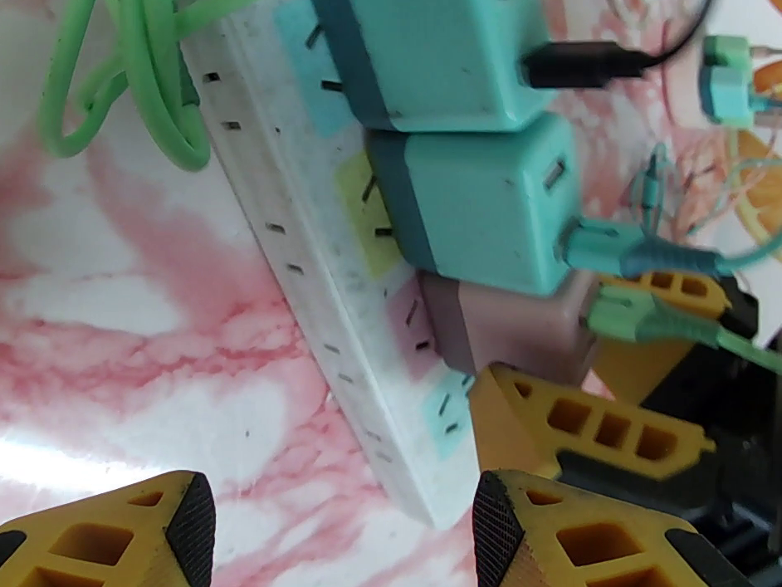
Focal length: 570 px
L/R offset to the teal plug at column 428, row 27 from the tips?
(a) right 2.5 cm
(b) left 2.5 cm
a
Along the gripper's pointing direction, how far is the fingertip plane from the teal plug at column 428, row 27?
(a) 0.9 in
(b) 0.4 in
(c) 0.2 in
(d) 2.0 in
d
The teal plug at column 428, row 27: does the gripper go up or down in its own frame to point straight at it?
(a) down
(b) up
b
